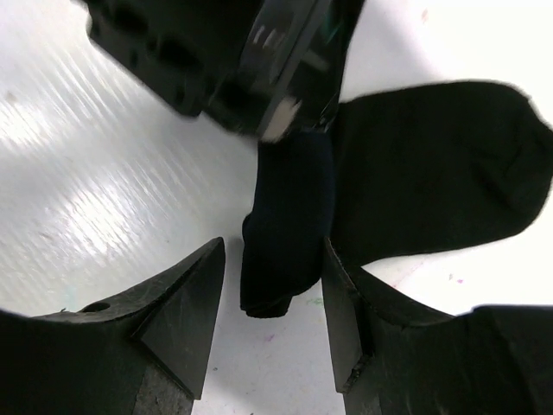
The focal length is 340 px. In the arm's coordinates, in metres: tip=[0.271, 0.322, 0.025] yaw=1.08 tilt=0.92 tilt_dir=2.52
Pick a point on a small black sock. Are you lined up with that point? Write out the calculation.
Small black sock: pixel (287, 225)
Going straight down, the gripper lands at: (271, 247)
Gap right in the picture ≈ 0.005 m
Gap up in the picture ≈ 0.010 m
Picture right, in the arm's axes = (cos(yaw), sin(yaw)) = (cos(1.08), sin(1.08)) = (0.471, 0.882)
Picture up, in the arm's axes = (-sin(yaw), cos(yaw)) = (-0.882, 0.471)
Move = gap right * picture right + gap up * picture up = 0.005 * (0.471, 0.882) + 0.010 * (-0.882, 0.471) = (-0.006, 0.009) m
New position = tip + move = (0.271, 0.322) + (-0.006, 0.009) = (0.265, 0.331) m
Length of the move = sqrt((-0.006)^2 + 0.009^2) = 0.011 m
Lined up (within 0.02 m)? 0.011 < 0.02, so yes
